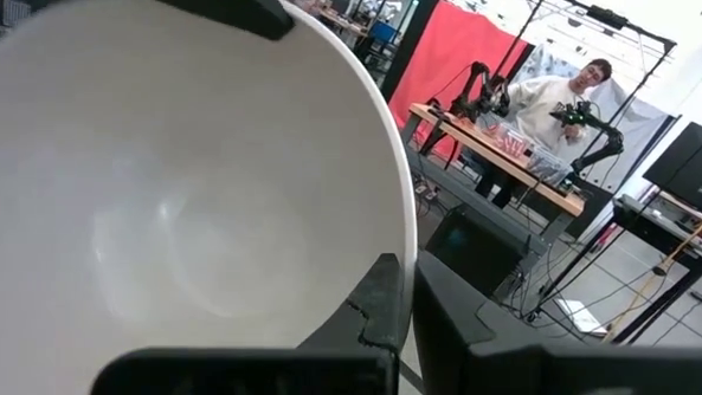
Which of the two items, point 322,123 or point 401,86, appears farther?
point 401,86

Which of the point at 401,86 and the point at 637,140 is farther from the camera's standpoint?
the point at 401,86

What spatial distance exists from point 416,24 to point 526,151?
9.770ft

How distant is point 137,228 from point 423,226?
105.01 inches

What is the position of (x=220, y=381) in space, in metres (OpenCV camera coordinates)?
(-0.012, 0.017, 0.035)

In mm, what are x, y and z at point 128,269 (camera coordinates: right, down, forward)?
(-89, 29, 154)

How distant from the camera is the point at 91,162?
0.149m

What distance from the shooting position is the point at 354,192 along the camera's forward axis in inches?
5.19

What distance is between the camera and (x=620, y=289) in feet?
10.265

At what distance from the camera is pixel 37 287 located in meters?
0.136

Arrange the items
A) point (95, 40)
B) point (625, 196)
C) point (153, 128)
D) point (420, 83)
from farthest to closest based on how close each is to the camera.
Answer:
point (420, 83) → point (625, 196) → point (153, 128) → point (95, 40)

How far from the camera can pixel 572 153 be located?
2446 mm

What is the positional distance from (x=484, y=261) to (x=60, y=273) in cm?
223.2

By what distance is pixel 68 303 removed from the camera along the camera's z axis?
0.141 metres

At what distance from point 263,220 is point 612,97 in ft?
11.937

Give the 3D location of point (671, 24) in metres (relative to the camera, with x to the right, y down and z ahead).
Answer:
(2.846, -1.540, 3.312)

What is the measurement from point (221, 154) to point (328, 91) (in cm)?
5.7

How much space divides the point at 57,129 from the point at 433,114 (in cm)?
245.0

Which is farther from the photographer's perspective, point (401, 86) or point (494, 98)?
point (401, 86)

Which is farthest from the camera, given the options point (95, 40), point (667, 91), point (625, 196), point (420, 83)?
point (420, 83)

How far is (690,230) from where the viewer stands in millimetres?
1940

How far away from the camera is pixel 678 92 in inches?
134.60

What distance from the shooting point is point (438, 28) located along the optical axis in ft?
15.153
